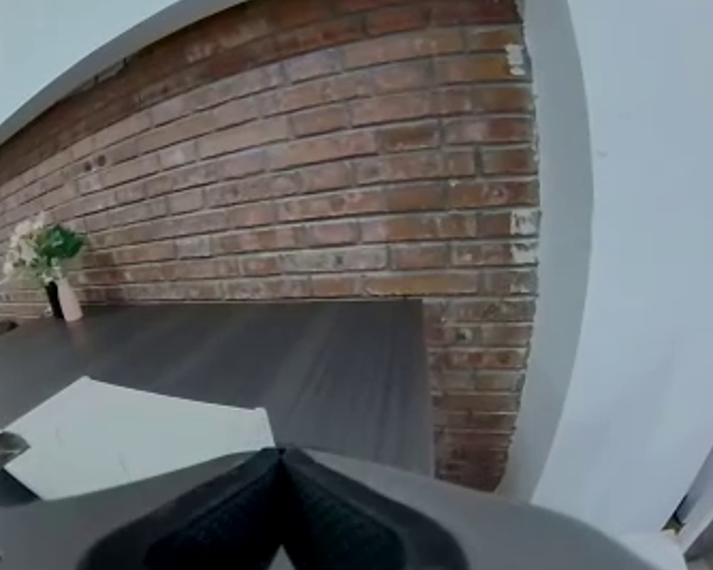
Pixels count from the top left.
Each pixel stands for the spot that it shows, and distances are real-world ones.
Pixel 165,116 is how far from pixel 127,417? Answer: About 73.3 cm.
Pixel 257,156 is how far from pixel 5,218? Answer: About 126.1 cm.
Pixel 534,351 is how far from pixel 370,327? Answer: About 37.8 cm.
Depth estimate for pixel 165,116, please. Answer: I'd say 64.7 cm.
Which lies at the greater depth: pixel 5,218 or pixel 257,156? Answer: Pixel 5,218 is the more distant one.
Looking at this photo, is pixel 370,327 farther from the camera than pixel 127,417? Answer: yes
